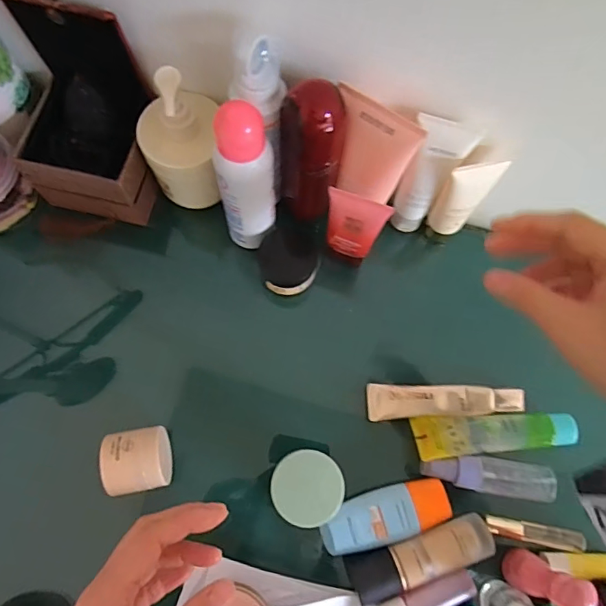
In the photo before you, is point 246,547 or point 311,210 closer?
point 311,210

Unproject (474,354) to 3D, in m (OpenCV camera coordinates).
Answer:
(0.220, 0.066, 0.622)

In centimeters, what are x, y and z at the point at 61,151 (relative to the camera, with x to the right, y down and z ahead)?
(-22.8, -14.4, 45.8)

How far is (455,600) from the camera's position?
15.34 inches

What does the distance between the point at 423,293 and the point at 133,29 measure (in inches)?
16.95

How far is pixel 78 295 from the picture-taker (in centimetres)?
95.0

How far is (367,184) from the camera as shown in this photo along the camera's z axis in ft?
1.400

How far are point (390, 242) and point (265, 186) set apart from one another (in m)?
0.228

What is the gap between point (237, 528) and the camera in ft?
2.534

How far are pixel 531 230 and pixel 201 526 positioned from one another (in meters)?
0.246

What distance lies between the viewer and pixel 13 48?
446mm

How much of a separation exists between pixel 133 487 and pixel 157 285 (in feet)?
2.319

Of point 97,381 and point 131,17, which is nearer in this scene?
point 131,17

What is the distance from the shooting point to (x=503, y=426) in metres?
0.423

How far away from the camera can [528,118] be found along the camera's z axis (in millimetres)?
882

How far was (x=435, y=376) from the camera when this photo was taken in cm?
64.4

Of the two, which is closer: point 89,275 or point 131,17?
point 131,17

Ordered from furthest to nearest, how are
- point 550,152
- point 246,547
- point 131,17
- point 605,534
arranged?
point 550,152 → point 246,547 → point 131,17 → point 605,534

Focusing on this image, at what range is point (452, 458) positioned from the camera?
417 millimetres

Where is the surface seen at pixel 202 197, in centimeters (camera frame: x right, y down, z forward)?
(-9.8, -10.2, 47.0)

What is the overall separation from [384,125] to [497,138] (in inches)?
25.92

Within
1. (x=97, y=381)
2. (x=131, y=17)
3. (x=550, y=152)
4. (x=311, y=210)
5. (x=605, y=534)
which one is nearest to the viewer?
(x=605, y=534)

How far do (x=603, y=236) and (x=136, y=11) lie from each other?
36.0 centimetres
